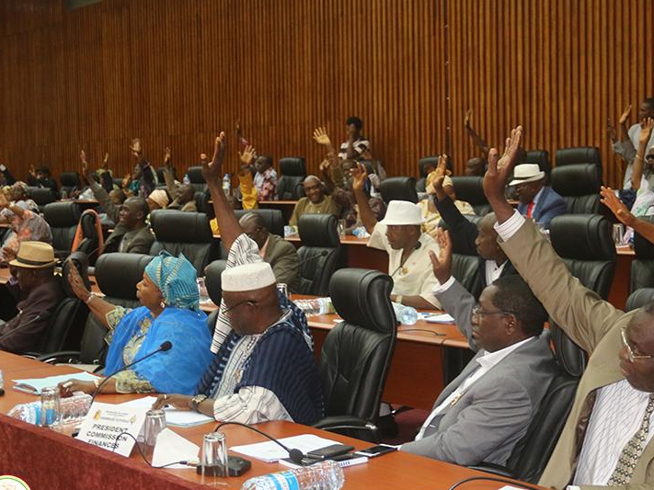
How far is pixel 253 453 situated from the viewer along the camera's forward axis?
2.96m

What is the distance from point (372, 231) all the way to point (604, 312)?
5178 millimetres

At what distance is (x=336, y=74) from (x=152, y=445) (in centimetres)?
1132

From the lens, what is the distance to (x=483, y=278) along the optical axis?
586 centimetres

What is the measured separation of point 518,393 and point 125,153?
15283 mm

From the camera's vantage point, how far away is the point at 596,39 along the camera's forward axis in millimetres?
10659

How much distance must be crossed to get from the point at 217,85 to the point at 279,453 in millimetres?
13262

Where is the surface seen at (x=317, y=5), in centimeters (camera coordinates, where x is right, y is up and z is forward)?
(-13, 349, 1387)

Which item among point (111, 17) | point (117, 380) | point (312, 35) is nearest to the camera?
point (117, 380)

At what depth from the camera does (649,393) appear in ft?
8.70

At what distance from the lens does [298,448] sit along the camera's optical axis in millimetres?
3013

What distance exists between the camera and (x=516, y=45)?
1144 cm

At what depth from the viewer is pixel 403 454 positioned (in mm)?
2972

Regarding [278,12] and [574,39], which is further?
[278,12]

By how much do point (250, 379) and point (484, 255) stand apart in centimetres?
203

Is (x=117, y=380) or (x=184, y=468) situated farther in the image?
(x=117, y=380)

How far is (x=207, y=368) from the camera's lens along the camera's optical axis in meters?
4.07

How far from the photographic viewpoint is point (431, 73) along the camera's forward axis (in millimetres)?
12414

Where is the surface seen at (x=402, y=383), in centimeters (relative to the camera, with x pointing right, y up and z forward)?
(41, -75, 512)

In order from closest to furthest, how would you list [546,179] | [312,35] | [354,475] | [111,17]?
[354,475] < [546,179] < [312,35] < [111,17]

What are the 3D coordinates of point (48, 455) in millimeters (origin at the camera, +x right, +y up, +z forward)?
(-781, -591, 2704)

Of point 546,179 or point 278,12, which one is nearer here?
point 546,179

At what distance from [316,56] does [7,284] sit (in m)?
7.71
